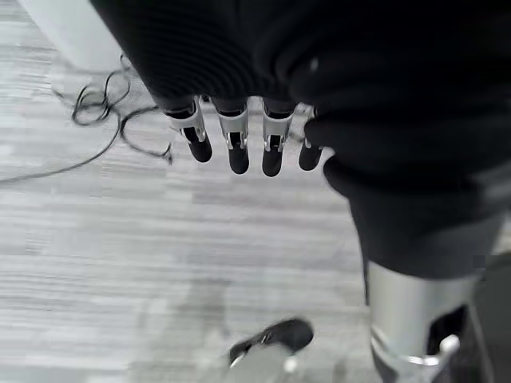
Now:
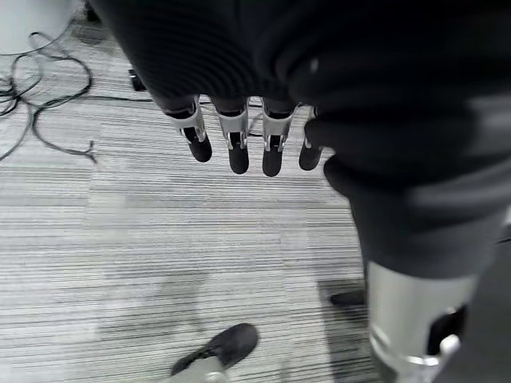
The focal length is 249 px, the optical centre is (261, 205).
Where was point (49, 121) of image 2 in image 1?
[133, 128]
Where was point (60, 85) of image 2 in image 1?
[142, 98]
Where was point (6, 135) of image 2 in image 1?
[101, 137]
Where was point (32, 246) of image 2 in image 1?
[116, 231]
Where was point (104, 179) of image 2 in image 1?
[176, 178]
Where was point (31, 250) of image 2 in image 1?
[115, 235]
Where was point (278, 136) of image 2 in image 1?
on the gripper
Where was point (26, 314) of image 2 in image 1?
[108, 290]
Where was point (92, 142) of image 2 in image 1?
[167, 146]
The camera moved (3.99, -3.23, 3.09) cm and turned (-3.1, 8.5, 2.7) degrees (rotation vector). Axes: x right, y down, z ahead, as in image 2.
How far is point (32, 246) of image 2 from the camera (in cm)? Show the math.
Match in image 1: (116, 231)
Lens distortion: small
Corrected for the turn = (116, 231) rotated by (3.1, -8.5, -2.7) degrees = (64, 228)
Parallax in x = 64 − 32 = 32 px
Pixels from centre = 64 − 261 = -197 px
Depth = (focal length × move right − pixels from centre × move ahead) ÷ parallax = (249 × 3.99 − (-197) × 3.09) ÷ 32 = (993.51 − (-608.73)) ÷ 32 = 1602.24 ÷ 32 = 50.1 cm
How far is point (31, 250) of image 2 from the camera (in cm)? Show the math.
Match in image 1: (115, 235)
Lens distortion: small
Corrected for the turn = (115, 235) rotated by (3.1, -8.5, -2.7) degrees = (63, 232)
Parallax in x = 63 − 31 = 32 px
Pixels from centre = 63 − 261 = -198 px
Depth = (focal length × move right − pixels from centre × move ahead) ÷ parallax = (249 × 3.99 − (-198) × 3.09) ÷ 32 = (993.51 − (-611.82)) ÷ 32 = 1605.33 ÷ 32 = 50.2 cm
